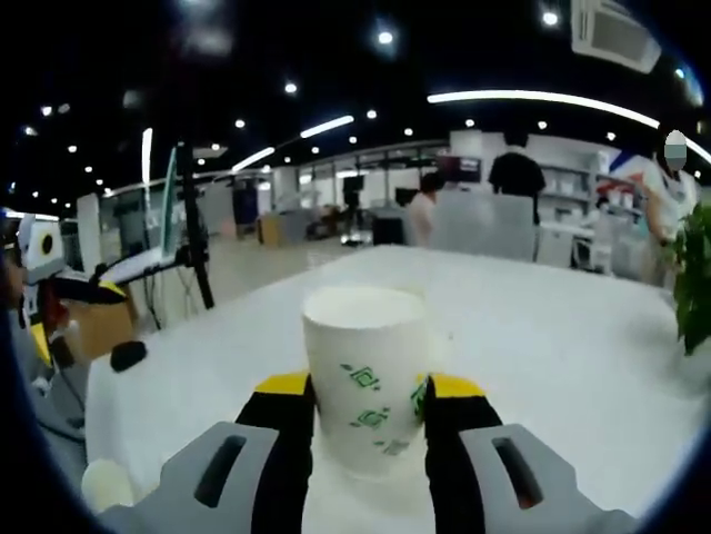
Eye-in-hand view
Estimate the camera's range to the point at 293,245. -> About 17.1 ft.
Please tell me the depth of the point at 549,162 as seen from the camera. -> It's roughly 10.6 ft from the lens.
Which is further off, the point at 297,200 or the point at 324,121? -> That's the point at 297,200.
How far is the point at 309,162 located from the point at 269,277? -> About 11.8 ft, straight-line.
Tell me the distance from the viewpoint to the point at 309,162. -> About 17.7 ft.
